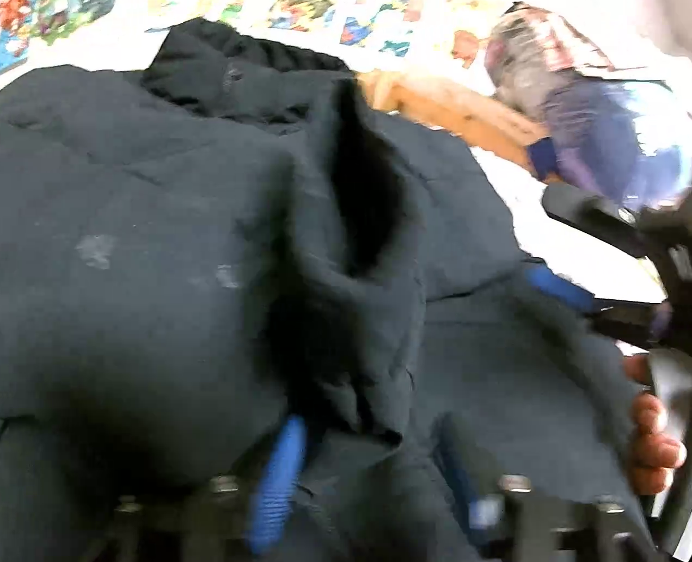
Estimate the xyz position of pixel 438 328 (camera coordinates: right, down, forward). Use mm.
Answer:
(54, 27, 189)

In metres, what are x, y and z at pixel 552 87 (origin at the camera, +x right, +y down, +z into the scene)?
(0.346, -0.360, 0.436)

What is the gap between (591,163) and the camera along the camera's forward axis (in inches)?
16.36

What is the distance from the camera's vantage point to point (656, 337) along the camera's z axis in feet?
0.466

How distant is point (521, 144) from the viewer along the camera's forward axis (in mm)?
614

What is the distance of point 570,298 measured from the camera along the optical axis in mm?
200

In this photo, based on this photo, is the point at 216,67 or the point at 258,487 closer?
the point at 258,487

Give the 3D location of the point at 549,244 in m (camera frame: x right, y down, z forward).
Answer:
(0.228, -0.049, 0.331)

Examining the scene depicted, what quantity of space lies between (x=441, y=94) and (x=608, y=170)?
519 millimetres

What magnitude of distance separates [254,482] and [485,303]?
0.195 m

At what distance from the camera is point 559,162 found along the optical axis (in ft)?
1.545

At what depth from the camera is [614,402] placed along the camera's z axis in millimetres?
153

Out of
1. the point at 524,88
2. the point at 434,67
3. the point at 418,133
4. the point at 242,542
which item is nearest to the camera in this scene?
the point at 242,542

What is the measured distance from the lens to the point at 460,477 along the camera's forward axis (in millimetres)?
70

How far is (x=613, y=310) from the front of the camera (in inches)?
6.71

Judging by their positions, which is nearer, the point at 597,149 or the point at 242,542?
the point at 242,542

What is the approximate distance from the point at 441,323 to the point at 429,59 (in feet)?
3.748

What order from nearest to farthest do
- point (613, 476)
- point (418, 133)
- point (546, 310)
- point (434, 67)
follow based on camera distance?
1. point (613, 476)
2. point (546, 310)
3. point (418, 133)
4. point (434, 67)

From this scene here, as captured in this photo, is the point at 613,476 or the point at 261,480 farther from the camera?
the point at 613,476

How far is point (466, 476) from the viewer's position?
0.225ft

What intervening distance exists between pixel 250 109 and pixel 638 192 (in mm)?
564

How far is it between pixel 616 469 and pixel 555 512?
0.407 ft

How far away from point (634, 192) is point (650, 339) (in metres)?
0.390
